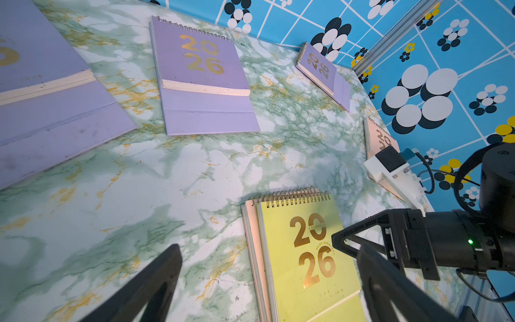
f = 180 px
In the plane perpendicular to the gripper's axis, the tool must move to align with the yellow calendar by 6cm to the right and 16cm down.
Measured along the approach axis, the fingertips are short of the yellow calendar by 8cm.
